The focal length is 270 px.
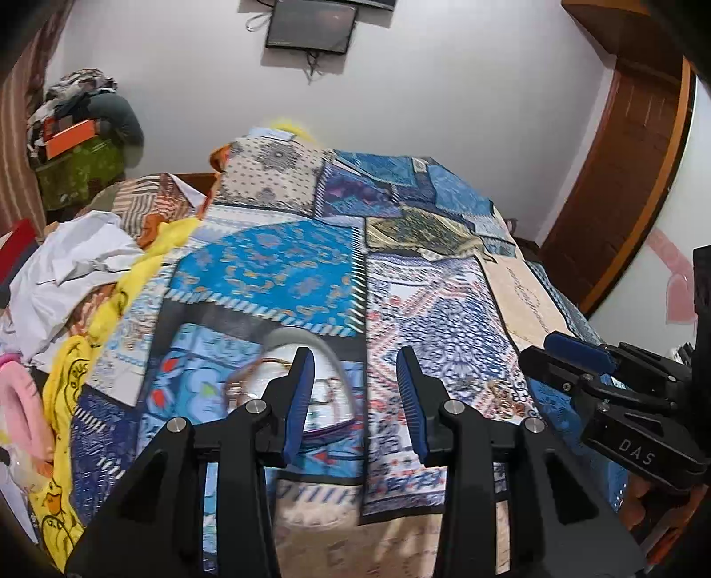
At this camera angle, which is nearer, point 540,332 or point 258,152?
point 540,332

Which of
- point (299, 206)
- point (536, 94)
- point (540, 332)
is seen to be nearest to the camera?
point (540, 332)

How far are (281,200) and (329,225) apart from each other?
0.462ft

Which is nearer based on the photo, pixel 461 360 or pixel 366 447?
pixel 366 447

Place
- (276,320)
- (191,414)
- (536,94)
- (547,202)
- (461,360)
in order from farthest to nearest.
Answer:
1. (547,202)
2. (536,94)
3. (276,320)
4. (461,360)
5. (191,414)

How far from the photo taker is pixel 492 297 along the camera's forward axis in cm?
31.3

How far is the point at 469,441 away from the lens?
61 mm

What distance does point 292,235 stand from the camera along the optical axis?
39.1 cm

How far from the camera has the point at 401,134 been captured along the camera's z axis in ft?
4.38

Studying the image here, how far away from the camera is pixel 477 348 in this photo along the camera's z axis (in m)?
0.24

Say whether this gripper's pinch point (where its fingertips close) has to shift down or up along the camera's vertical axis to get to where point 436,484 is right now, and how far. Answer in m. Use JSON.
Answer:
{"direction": "down", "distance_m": 0.089}

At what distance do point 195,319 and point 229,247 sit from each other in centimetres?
10.3

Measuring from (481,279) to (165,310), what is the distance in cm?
37.9

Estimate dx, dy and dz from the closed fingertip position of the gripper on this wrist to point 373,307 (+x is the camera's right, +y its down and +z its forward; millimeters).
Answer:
(19, -11, 176)

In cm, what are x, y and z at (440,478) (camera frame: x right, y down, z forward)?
(5.3, 12.2, 13.6)

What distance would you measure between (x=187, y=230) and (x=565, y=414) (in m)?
0.63

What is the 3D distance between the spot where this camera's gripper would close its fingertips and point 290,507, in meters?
0.12

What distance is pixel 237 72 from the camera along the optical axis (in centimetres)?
94.7

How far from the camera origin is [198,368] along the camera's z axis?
203mm

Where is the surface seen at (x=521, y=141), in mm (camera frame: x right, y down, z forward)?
(1089, -960, 1373)

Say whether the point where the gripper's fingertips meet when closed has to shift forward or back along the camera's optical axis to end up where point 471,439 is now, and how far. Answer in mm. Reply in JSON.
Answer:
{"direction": "back", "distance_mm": 69}

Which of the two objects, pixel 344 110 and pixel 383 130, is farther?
pixel 383 130

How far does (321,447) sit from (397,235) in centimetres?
37.4

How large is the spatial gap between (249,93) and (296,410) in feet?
4.89

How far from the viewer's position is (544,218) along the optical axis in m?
1.85

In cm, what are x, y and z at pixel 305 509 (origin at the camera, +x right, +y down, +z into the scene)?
(-3.5, 15.2, 13.8)

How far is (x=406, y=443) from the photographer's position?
0.16 metres
